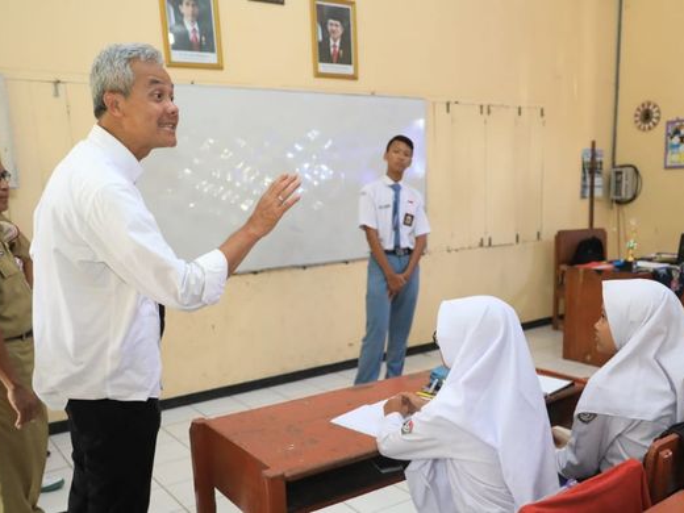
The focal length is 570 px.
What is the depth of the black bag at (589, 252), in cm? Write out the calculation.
Opposite edges: (571, 257), (605, 257)
Physical size ≈ 32.4 cm
Size in the image = 605 − 571 = 34 px
Distance = focal length × physical size ÷ size in the image = 570 × 32.4 ÷ 34 = 543.2 cm
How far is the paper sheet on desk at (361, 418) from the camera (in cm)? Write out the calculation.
Opposite edges: (330, 422), (383, 408)
Physical size ≈ 16.1 cm
Size in the image = √((383 − 330)² + (422 − 408)²) = 55 px
Distance = focal length × physical size ÷ size in the image = 570 × 16.1 ÷ 55 = 166.9 cm
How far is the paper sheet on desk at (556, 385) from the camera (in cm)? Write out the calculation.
Opposite edges: (537, 377), (572, 383)
Physical size ≈ 12.3 cm
Size in the image = √((572 − 537)² + (383 − 377)²) = 36 px
Distance = focal length × physical size ÷ size in the image = 570 × 12.3 ÷ 36 = 194.8 cm
